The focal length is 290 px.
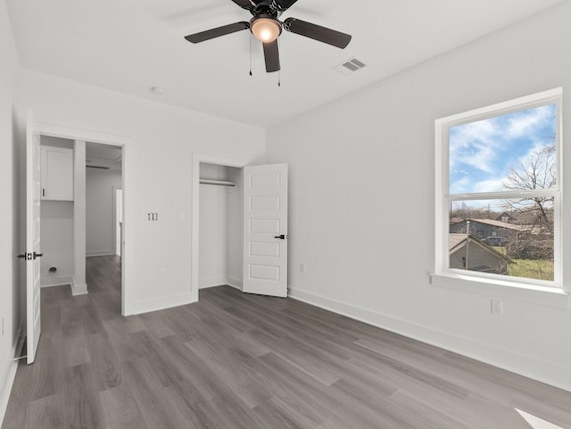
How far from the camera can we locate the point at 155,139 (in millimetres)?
4033

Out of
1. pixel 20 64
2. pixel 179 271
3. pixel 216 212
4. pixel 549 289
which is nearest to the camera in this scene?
pixel 549 289

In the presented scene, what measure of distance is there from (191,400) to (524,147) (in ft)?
10.9

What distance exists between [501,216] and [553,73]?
1.18 m

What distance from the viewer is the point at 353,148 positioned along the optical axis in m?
3.66

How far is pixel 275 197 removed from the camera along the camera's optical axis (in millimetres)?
4658

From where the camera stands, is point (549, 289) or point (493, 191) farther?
point (493, 191)

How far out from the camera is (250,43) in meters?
2.64

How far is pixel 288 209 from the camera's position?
4.70 m

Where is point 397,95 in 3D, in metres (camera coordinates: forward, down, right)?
(3.17, -1.31, 1.25)

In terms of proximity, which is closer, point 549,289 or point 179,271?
point 549,289

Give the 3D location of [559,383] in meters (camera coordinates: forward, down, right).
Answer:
(2.10, 1.26, 2.05)

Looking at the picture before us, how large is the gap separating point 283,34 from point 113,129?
98.7 inches

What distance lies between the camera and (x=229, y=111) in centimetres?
433

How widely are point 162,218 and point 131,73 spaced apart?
1.80 metres

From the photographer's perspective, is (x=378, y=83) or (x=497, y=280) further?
(x=378, y=83)

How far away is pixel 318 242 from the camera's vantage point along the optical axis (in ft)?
13.7

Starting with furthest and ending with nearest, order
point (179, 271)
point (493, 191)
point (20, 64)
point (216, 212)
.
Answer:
point (216, 212), point (179, 271), point (20, 64), point (493, 191)

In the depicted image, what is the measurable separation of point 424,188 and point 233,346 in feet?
8.23

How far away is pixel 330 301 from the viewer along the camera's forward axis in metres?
3.93

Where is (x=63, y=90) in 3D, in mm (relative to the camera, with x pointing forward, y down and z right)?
(3397, -1402, -2511)

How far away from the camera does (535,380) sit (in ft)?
7.20

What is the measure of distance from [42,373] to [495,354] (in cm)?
376
